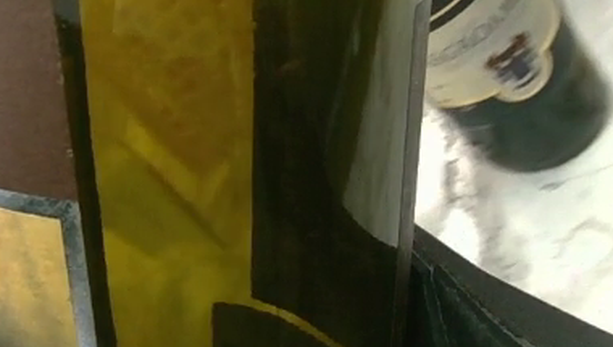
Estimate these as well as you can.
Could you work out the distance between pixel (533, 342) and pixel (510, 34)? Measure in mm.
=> About 238mm
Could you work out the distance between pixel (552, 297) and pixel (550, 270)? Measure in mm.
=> About 14mm
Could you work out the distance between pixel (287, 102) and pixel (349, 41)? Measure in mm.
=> About 10mm
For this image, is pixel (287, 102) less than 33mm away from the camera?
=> Nope
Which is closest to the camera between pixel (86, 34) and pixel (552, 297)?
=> Pixel (86, 34)
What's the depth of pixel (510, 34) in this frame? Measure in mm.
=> About 303mm
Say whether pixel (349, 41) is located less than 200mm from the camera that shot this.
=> Yep
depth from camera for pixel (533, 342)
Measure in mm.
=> About 87mm
